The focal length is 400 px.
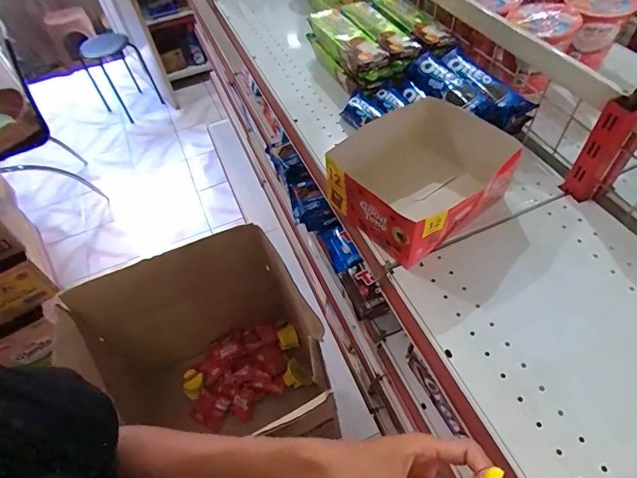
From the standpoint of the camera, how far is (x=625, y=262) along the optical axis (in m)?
0.471

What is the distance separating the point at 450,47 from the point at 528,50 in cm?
11.7

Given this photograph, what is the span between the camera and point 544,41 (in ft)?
1.989

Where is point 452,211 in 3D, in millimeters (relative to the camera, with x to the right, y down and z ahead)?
(147, -30, 440)

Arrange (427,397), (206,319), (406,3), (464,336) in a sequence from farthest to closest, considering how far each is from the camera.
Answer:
(206,319)
(406,3)
(427,397)
(464,336)

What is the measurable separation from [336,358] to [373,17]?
2.918 feet

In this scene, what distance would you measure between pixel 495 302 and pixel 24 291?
1.451 m

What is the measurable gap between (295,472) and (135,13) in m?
2.693

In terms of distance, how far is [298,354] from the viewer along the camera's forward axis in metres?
1.028

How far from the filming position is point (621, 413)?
373mm

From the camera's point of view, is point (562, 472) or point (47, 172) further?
point (47, 172)

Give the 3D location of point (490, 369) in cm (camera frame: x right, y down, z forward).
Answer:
(17.5, 13.3, 40.9)

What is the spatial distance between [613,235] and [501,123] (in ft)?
0.654

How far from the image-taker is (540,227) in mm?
512

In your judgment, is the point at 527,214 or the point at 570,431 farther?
the point at 527,214

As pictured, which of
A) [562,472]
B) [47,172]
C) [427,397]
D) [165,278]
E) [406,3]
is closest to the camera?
[562,472]

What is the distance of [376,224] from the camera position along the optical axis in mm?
486

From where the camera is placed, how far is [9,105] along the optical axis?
168.2 cm

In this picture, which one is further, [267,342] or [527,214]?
[267,342]

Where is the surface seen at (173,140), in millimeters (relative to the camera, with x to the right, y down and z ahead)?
(-850, -575, 2355)

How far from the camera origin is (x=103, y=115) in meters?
2.452

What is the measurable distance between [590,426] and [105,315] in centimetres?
87.8

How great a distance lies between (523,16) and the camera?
2.087ft
